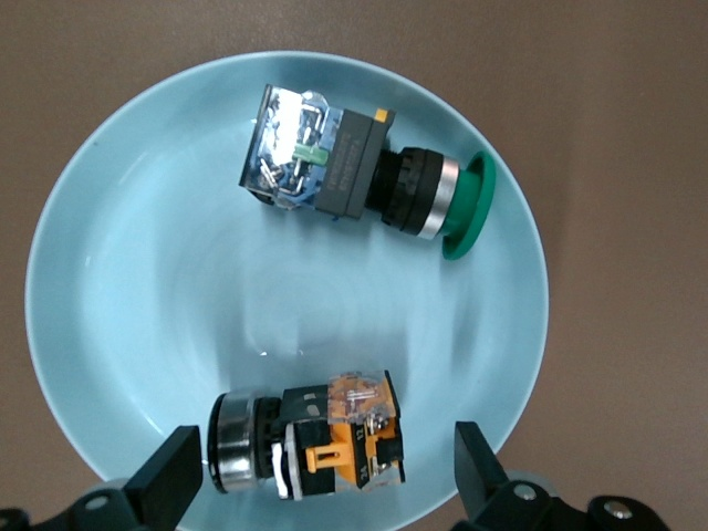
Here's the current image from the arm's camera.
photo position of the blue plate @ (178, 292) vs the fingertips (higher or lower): higher
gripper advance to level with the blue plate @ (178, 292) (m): 0.006
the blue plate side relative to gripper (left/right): left
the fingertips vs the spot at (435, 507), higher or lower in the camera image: higher
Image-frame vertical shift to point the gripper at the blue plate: up
